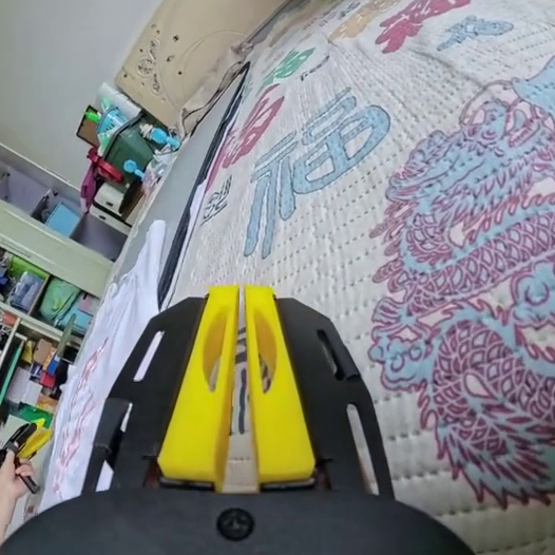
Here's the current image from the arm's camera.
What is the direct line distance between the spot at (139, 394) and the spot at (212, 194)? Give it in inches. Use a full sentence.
In the real scene, the spot at (139, 394) and the spot at (212, 194) are separated by 11.4 inches, point to point.
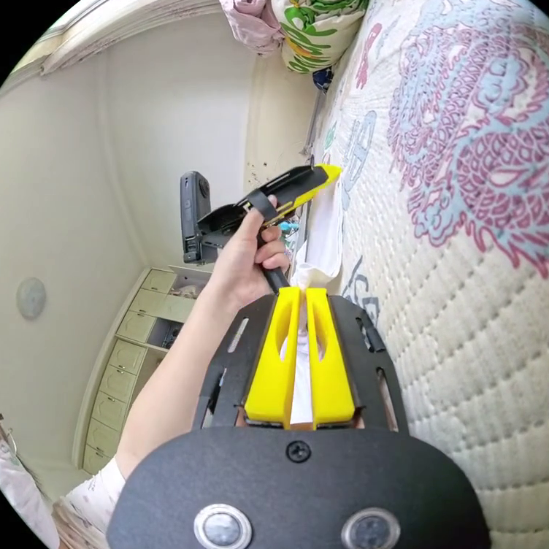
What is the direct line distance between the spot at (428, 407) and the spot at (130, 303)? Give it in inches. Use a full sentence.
In the real scene, the spot at (428, 407) and the spot at (130, 303) are separated by 129.0 inches, point to point.
